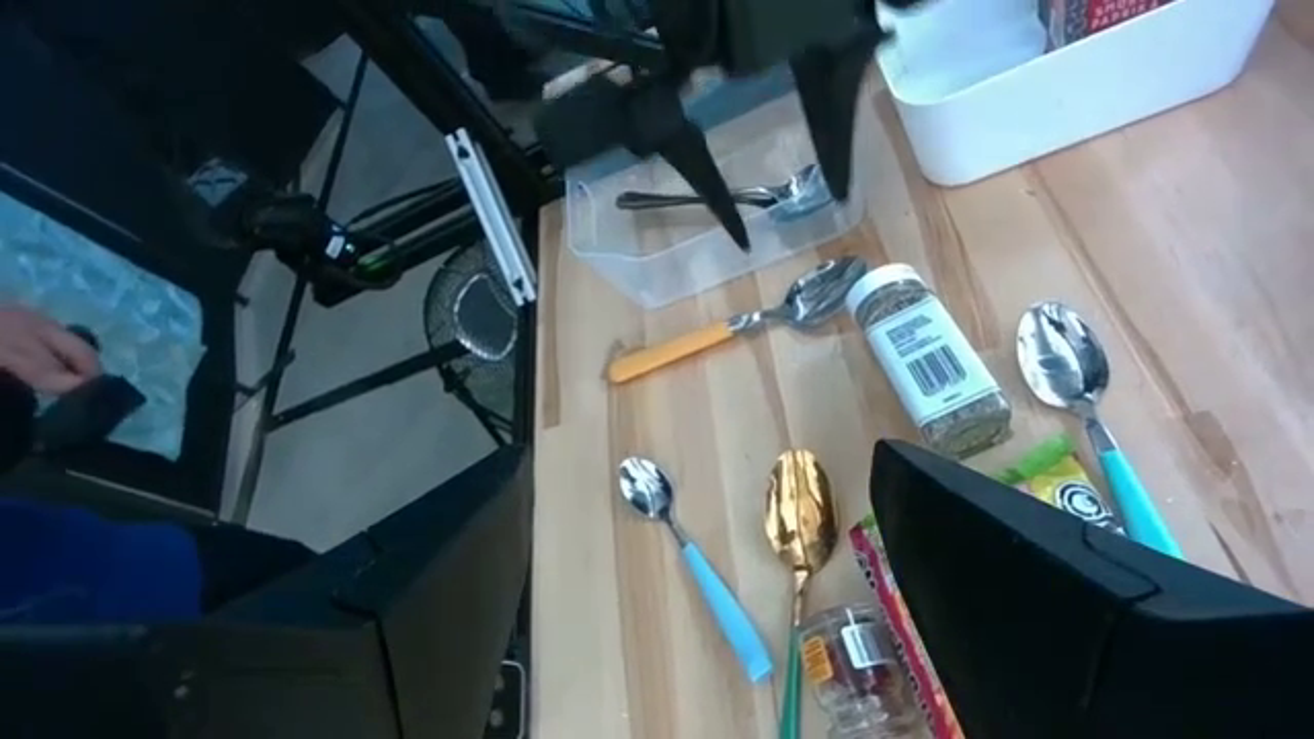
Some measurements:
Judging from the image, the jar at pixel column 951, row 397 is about 111 millimetres long.
